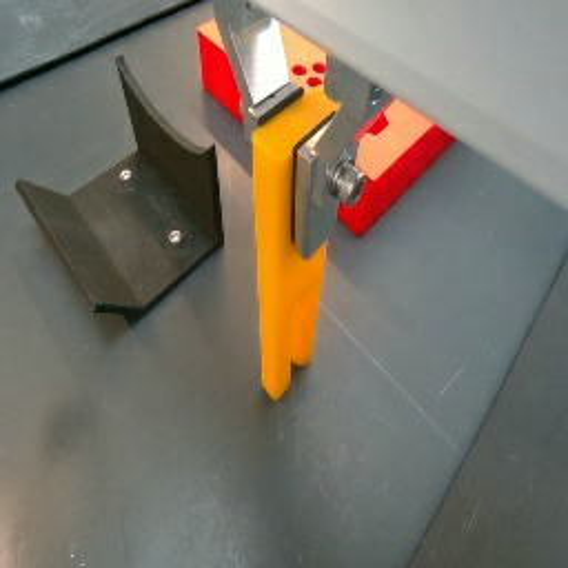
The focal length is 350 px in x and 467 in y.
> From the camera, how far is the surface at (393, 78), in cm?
From the viewpoint of this photo, the surface at (393, 78) is 7.3 cm away.
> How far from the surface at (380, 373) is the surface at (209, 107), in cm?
The actual distance between the surface at (209, 107) and the surface at (380, 373) is close to 27.4 cm.
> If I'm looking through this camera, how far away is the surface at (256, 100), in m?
The camera sees the surface at (256, 100) at a depth of 0.131 m.
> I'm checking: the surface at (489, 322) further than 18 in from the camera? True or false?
False
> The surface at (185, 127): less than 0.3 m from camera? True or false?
False
